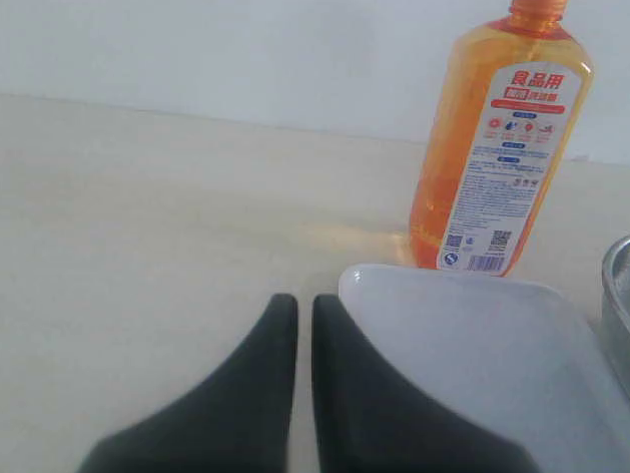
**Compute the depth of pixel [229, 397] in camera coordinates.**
71 millimeters

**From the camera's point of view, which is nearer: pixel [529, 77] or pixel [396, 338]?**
pixel [529, 77]

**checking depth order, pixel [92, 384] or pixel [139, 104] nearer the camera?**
pixel [92, 384]

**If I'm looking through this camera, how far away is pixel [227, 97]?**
686 millimeters

